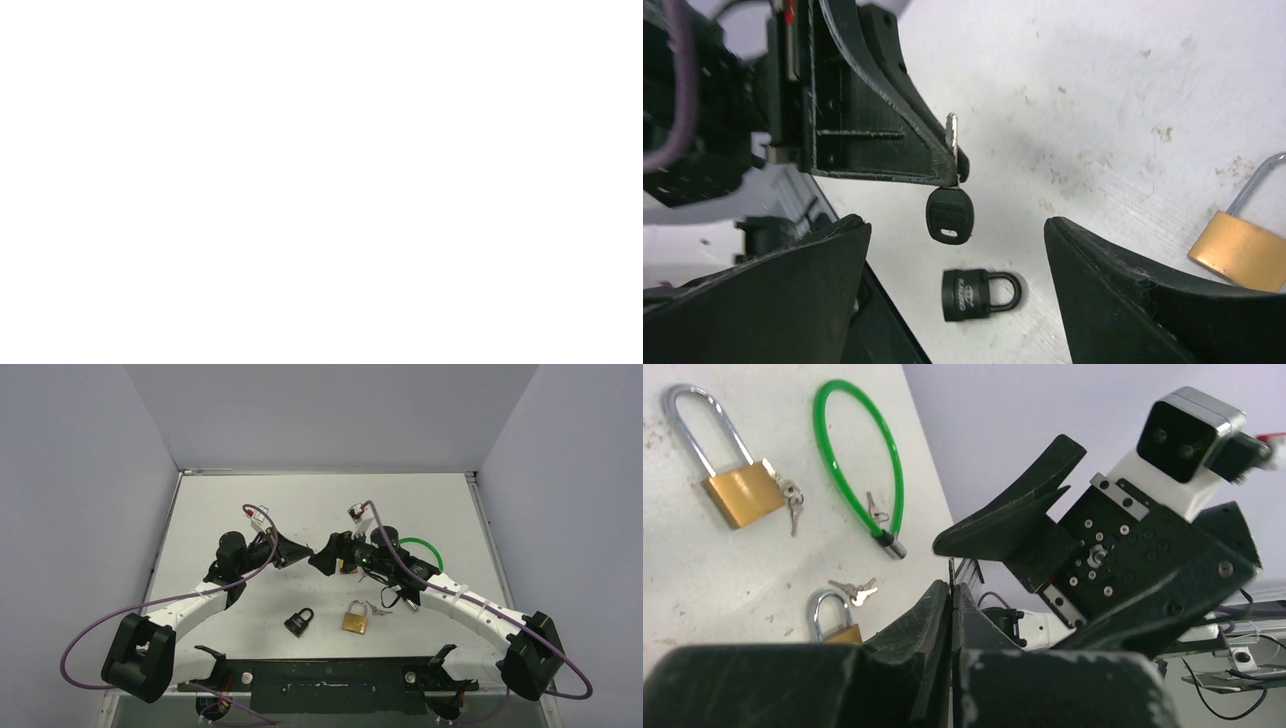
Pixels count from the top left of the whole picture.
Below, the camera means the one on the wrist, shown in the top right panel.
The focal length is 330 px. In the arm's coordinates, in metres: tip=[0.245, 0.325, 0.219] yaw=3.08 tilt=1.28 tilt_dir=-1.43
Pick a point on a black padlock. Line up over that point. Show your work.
Black padlock: at (976, 293)
Spot straight below the gripper: (964, 224)
Gap right in the picture ≈ -0.105 m (measured parallel to the ground, though from here the point appears right of the landing spot)
Gap up in the picture ≈ -0.027 m
Picture right, in the arm's axes = (cos(yaw), sin(yaw)) = (cos(3.08), sin(3.08)) = (-0.998, 0.062)
Picture up, in the arm's axes = (-sin(yaw), cos(yaw)) = (-0.062, -0.998)
Move = gap right · picture right + gap up · picture up = -0.105 · (-0.998, 0.062) + (-0.027) · (-0.062, -0.998) = (0.106, 0.020) m
Goal = tip + move = (0.245, 0.325) + (0.106, 0.020) = (0.351, 0.345) m
Length of the move = √(0.106² + 0.020²) = 0.108 m
Already lined up (within 0.02 m)? 0.108 ≥ 0.02, so no
